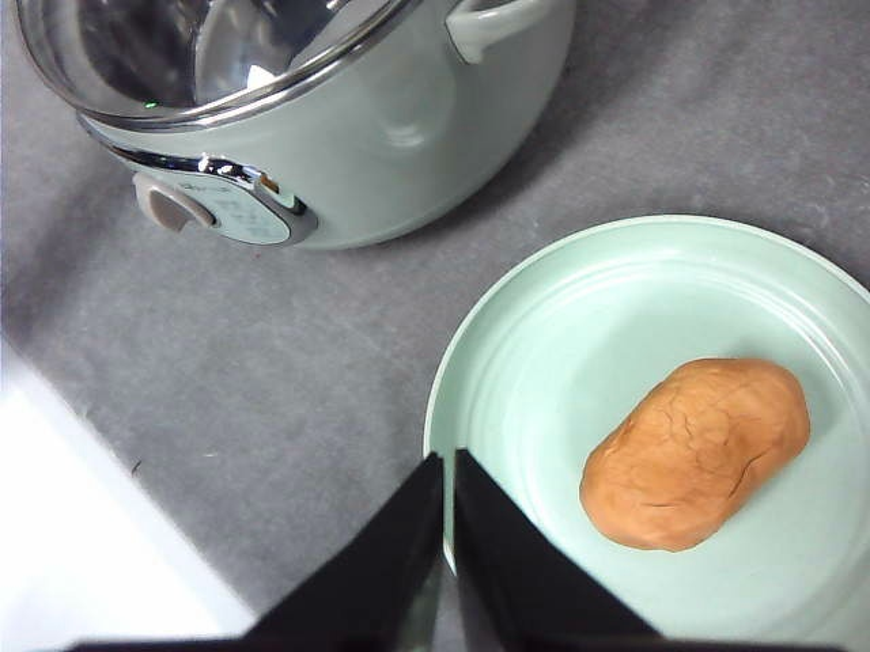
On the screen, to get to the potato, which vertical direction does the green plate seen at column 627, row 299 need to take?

down

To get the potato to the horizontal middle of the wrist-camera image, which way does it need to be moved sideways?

left

